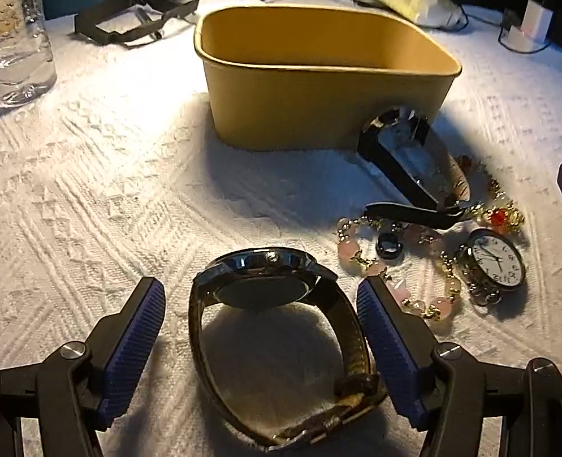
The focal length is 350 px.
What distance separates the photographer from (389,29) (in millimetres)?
236

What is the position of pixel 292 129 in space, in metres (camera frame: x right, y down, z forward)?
(0.007, -0.054, 0.186)

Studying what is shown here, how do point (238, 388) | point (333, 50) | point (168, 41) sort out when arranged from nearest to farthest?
point (238, 388) < point (333, 50) < point (168, 41)

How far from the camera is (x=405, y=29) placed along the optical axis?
0.228 meters

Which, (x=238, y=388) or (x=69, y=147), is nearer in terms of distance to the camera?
(x=238, y=388)

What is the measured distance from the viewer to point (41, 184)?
164 millimetres

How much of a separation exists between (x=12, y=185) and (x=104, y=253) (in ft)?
0.293

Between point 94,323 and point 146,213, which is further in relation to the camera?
point 146,213

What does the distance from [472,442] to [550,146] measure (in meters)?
0.292

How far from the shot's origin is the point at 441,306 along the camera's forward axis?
0.447 ft

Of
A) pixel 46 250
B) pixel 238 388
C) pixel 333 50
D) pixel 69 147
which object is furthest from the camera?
pixel 333 50

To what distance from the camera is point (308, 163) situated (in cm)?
19.4

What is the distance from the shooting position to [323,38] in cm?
24.5

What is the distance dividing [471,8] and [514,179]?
1.760 ft

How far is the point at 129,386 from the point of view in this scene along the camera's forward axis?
0.080 metres

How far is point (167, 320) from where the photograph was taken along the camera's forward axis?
0.129 metres

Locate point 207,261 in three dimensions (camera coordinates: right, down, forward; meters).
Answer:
(-0.031, 0.014, 0.148)

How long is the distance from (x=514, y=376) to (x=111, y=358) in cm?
10.1

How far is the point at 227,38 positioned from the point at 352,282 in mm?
196

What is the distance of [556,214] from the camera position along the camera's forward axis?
0.598 ft

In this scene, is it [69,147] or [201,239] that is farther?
[69,147]

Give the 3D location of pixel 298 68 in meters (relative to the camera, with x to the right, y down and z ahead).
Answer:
(0.009, -0.075, 0.152)

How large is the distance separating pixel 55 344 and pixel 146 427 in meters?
0.051
